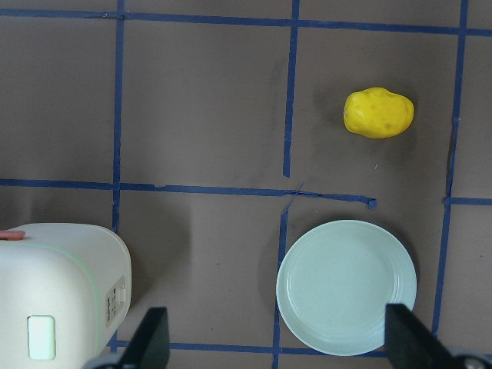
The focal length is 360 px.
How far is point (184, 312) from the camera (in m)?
0.531
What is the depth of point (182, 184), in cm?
51.4
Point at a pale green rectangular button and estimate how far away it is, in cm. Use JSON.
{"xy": [40, 324], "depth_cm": 34.0}
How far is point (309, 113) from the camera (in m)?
0.505
